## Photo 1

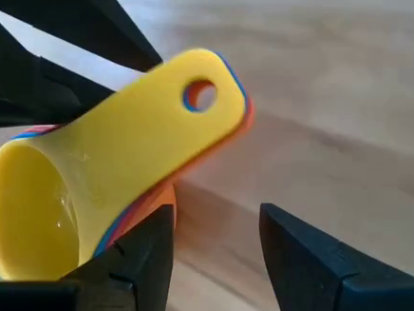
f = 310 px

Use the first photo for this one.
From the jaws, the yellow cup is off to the left as seen in the photo.
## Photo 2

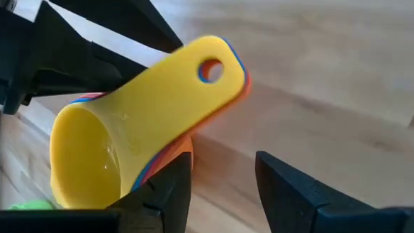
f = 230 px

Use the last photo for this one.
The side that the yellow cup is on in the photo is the left.
